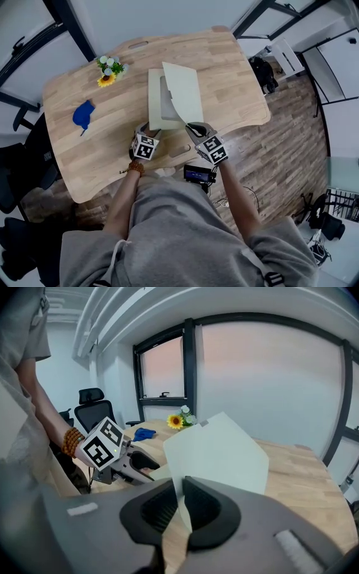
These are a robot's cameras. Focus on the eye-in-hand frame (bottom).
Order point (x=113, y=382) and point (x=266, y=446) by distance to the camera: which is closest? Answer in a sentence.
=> Of the two, point (x=113, y=382) and point (x=266, y=446), the one nearest the camera is point (x=266, y=446).
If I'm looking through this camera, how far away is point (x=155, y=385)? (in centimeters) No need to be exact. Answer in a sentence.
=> Point (x=155, y=385) appears at a camera distance of 123 centimetres.
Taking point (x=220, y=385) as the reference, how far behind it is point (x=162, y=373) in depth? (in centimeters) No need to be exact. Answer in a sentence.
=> Along the optical axis, point (x=162, y=373) lies beyond point (x=220, y=385) by 28 centimetres.
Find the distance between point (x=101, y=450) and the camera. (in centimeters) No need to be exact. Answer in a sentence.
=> The image puts point (x=101, y=450) at a depth of 14 centimetres.
